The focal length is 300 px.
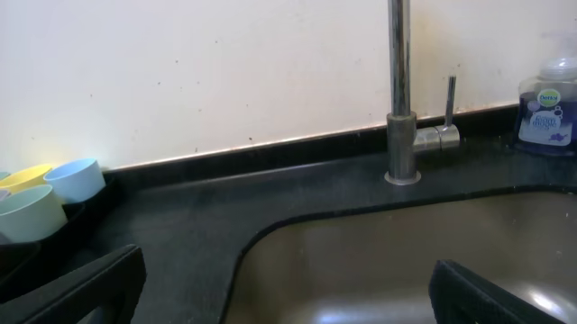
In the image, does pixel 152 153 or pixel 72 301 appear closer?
pixel 72 301

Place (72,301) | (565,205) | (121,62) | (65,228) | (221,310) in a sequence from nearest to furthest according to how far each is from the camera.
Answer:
(72,301) < (221,310) < (565,205) < (65,228) < (121,62)

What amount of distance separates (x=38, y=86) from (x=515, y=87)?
0.781 meters

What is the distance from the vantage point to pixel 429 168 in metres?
0.440

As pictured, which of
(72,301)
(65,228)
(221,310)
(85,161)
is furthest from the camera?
(85,161)

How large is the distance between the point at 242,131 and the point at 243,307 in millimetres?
284

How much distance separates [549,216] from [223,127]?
1.559 ft

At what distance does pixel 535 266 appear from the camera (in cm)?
38.9

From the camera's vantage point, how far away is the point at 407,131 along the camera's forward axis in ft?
1.275

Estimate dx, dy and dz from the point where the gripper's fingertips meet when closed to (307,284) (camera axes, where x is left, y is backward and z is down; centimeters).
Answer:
(-2.8, -30.4, 12.9)

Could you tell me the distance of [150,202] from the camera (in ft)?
1.641

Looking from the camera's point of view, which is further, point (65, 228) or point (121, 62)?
point (121, 62)

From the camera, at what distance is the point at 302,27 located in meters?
0.437

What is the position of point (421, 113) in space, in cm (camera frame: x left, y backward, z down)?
(-22.7, -49.6, -8.6)

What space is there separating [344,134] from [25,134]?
0.561m

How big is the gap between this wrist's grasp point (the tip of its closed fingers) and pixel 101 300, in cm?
5.3

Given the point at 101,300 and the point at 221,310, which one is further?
the point at 221,310

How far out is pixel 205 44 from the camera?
1.474 feet

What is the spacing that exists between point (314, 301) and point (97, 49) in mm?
499

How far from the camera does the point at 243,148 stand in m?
0.508

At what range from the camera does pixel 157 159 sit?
1.742 feet

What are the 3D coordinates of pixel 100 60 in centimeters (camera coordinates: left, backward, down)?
(29.5, -46.3, -16.5)

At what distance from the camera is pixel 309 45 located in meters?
0.446

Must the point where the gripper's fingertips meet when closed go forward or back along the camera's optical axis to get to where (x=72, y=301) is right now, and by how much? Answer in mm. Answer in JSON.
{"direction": "back", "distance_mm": 30}

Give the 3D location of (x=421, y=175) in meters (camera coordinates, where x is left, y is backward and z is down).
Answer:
(-0.195, -0.428, 0.015)

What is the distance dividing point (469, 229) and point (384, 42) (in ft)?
0.951

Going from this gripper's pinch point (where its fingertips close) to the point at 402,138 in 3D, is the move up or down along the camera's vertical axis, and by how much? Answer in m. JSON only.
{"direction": "up", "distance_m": 0.070}
